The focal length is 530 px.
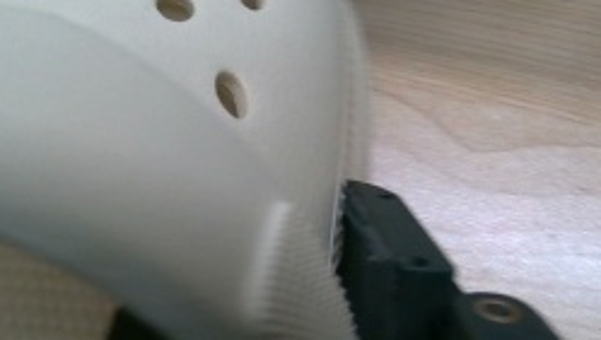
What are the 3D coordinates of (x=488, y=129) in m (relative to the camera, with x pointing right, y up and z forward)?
(0.052, 0.011, 0.152)

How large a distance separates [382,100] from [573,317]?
0.075 metres

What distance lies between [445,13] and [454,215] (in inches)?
2.50

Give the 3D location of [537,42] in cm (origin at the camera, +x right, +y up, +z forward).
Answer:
(6.7, 3.7, 16.0)

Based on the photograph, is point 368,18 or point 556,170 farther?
point 368,18

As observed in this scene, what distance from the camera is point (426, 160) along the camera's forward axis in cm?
15.1

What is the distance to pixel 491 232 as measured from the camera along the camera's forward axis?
0.143 meters

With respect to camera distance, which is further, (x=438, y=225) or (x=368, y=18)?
(x=368, y=18)

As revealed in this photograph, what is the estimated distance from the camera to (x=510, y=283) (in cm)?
13.8

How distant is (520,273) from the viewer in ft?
0.454

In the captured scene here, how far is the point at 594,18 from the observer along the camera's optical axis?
16.1 centimetres

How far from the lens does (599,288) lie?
0.136 m

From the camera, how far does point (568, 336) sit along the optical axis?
133 mm

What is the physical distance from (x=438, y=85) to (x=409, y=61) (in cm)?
1.1

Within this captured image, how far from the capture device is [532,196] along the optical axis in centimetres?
14.5

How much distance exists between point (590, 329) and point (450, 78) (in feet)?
0.247

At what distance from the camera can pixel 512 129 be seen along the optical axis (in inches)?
5.98

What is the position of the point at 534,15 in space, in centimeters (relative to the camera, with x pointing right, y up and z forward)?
(6.8, 4.5, 16.3)
